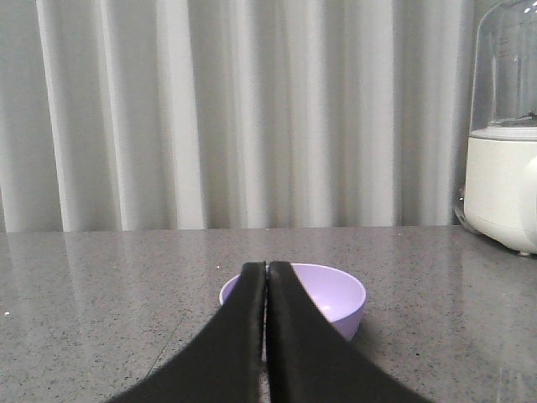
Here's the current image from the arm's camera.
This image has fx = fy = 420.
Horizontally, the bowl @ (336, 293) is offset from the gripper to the right.
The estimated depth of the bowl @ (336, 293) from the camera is 417 millimetres.
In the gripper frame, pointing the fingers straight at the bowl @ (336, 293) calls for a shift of 71 millimetres to the right and 177 millimetres down.
